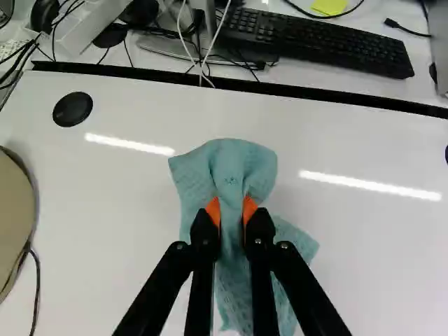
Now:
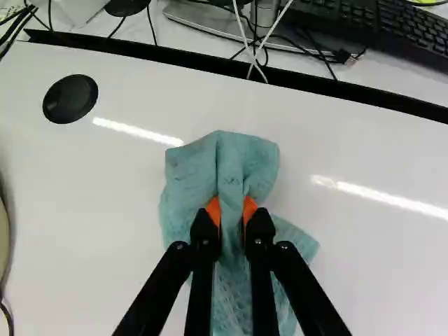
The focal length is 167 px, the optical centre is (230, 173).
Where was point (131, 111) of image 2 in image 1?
[117, 114]
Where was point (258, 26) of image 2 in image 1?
[202, 49]
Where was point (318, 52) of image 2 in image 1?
[245, 64]
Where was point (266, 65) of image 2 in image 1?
[209, 75]
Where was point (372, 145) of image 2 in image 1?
[284, 122]
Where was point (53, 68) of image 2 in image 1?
[58, 88]
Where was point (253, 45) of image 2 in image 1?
[200, 62]
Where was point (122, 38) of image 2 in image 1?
[108, 64]
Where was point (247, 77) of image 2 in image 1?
[200, 85]
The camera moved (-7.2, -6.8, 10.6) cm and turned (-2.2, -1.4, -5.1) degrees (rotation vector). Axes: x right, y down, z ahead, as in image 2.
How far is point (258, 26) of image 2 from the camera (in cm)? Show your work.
In image 1: (202, 49)
Lens distortion: small
With the camera's turn undone = (202, 49) rotated by (2.2, 1.4, 5.1) degrees = (217, 37)
Shift in x = 217 − 258 = -41 px
Pixels from centre = 217 − 230 = -13 px
Depth = (focal length × move right − pixels from centre × move ahead) ÷ shift = (167 × (-7.2) − (-13) × 10.6) ÷ (-41) = (-1202.4 − (-137.8)) ÷ (-41) = -1064.6 ÷ (-41) = 26.0 cm
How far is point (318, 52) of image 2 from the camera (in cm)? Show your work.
In image 1: (245, 64)
Lens distortion: small
With the camera's turn undone = (245, 64) rotated by (2.2, 1.4, 5.1) degrees = (260, 56)
Shift in x = 260 − 318 = -58 px
Pixels from centre = 260 − 230 = 30 px
Depth = (focal length × move right − pixels from centre × move ahead) ÷ shift = (167 × (-7.2) − 30 × 10.6) ÷ (-58) = (-1202.4 − 318) ÷ (-58) = -1520.4 ÷ (-58) = 26.2 cm
